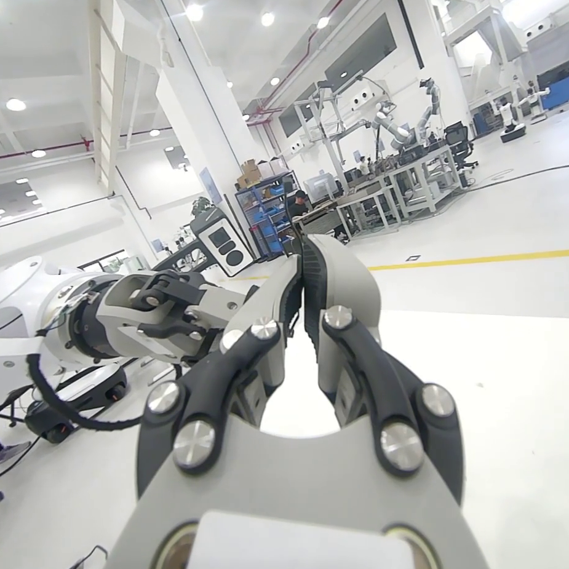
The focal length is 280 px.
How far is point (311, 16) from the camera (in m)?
6.03
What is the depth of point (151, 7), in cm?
412.5
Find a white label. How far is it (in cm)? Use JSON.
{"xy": [238, 555], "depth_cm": 4.5}
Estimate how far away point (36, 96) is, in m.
5.35
